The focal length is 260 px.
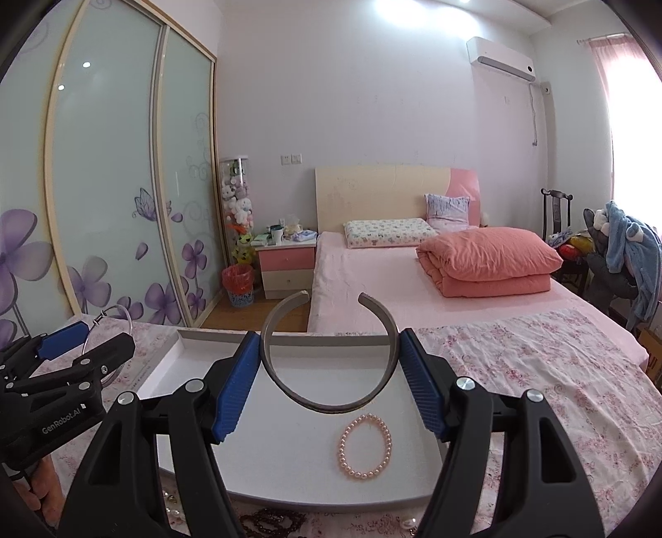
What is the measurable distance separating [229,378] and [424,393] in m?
0.07

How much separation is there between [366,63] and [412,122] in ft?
2.29

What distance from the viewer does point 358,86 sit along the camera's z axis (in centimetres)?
180.5

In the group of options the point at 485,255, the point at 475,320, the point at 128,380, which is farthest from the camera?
the point at 485,255

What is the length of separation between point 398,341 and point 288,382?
0.21 metres

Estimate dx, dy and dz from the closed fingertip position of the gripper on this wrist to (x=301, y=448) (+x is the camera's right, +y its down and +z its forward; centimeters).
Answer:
(-2.8, 13.0, 6.4)

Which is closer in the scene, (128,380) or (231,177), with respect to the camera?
(128,380)

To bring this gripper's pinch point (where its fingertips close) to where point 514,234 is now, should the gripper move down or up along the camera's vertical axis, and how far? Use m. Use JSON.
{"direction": "up", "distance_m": 0.210}

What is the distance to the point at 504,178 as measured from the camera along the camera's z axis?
204.5 centimetres

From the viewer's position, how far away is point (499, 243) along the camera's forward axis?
1.01m

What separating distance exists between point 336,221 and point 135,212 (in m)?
1.54

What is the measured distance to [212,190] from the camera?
6.542 ft

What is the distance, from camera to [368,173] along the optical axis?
201.2 centimetres

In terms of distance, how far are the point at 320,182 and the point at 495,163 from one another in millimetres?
1750

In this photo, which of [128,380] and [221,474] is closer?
[221,474]

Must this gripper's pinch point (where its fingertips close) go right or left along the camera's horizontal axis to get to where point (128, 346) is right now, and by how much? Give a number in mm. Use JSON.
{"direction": "left", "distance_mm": 138}

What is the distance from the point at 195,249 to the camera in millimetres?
1730

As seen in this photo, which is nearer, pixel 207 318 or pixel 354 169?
pixel 207 318

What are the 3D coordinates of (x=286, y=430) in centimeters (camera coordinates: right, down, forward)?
(-4.4, 16.0, 21.4)

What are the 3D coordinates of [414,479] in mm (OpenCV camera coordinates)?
(70, 177, 150)

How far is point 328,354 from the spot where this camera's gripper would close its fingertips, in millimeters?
199

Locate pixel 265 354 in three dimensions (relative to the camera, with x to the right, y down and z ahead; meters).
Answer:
(-0.031, 0.041, 0.116)

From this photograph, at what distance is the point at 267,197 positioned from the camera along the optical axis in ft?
7.04

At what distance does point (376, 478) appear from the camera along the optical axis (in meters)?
0.16

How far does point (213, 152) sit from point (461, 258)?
2.10 m

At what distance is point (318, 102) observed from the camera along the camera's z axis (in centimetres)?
185.9

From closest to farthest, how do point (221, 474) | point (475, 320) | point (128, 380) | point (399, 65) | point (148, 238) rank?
1. point (221, 474)
2. point (128, 380)
3. point (475, 320)
4. point (148, 238)
5. point (399, 65)
